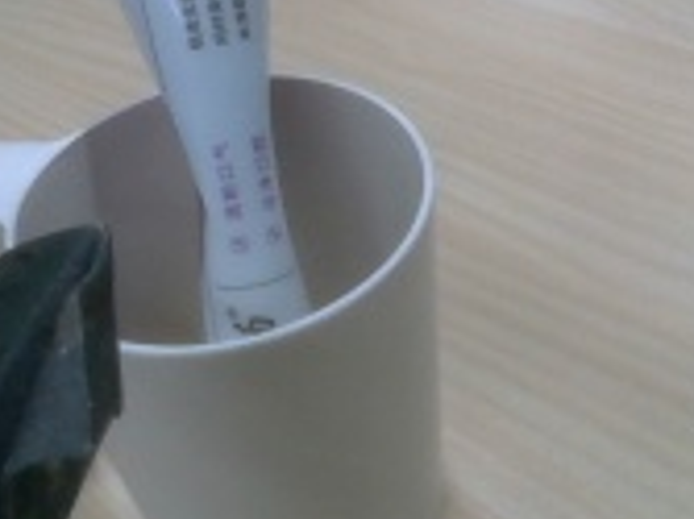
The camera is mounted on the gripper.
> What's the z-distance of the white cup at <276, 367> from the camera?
~5.4 inches
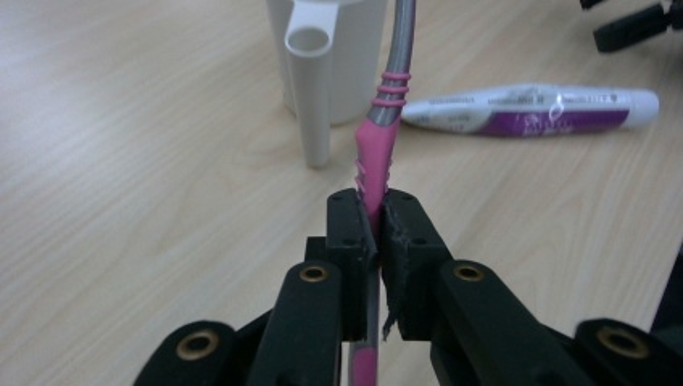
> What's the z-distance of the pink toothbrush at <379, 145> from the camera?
~3.6 inches
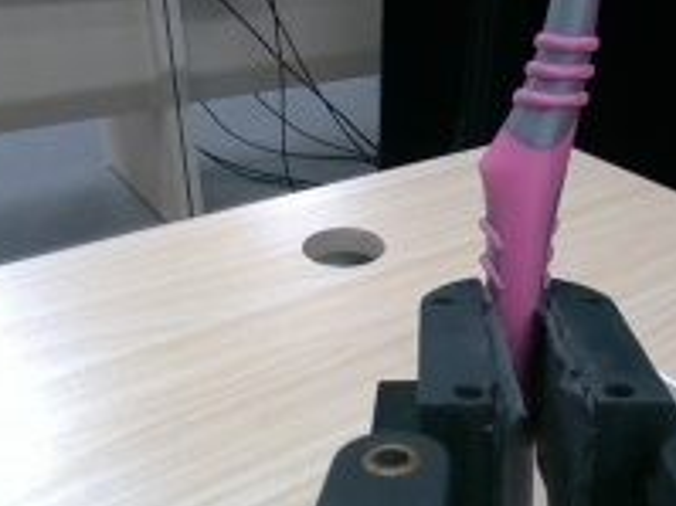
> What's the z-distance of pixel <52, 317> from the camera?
~15.4 inches
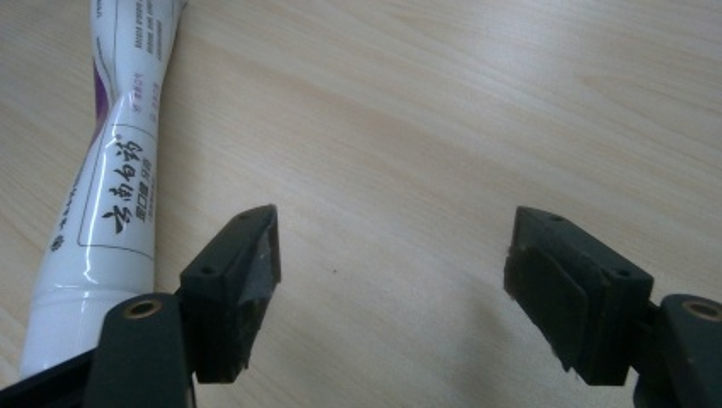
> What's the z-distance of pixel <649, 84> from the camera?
~6.3 inches
